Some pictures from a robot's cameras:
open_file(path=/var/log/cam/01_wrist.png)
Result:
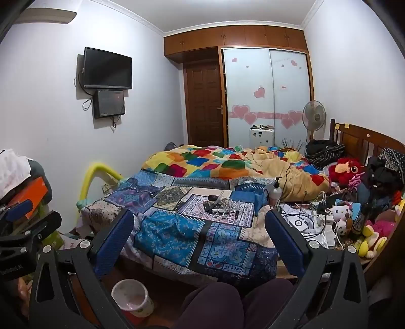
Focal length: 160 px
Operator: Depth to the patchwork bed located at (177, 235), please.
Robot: The depth is 0.57 meters.
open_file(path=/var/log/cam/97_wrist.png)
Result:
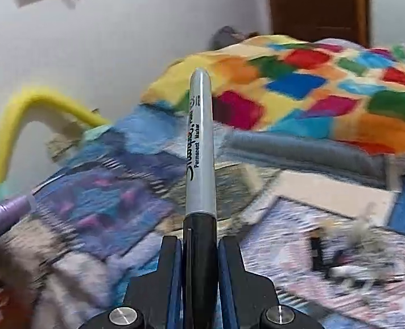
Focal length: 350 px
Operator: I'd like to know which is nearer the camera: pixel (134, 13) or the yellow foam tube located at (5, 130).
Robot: Should be the yellow foam tube located at (5, 130).
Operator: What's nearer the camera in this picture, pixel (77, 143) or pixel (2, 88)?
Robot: Pixel (2, 88) is in front.
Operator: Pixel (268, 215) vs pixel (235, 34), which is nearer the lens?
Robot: Should be pixel (268, 215).
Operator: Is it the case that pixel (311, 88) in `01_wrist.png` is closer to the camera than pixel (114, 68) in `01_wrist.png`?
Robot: No.
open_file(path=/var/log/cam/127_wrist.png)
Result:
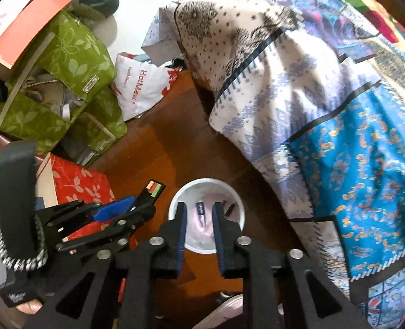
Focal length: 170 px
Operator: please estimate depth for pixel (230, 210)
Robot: 0.54 meters from the camera.
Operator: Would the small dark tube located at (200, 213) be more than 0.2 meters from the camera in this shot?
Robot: Yes.
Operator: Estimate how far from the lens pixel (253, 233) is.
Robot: Roughly 0.53 meters.
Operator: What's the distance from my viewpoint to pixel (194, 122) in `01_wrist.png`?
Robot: Close to 3.27 meters.
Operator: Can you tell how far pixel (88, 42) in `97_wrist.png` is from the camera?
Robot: Approximately 1.47 meters.
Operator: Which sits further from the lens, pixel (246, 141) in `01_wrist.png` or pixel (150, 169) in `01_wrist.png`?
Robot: Pixel (246, 141) in `01_wrist.png` is deeper.
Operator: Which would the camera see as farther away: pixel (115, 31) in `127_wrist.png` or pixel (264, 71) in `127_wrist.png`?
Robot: It's pixel (115, 31) in `127_wrist.png`.
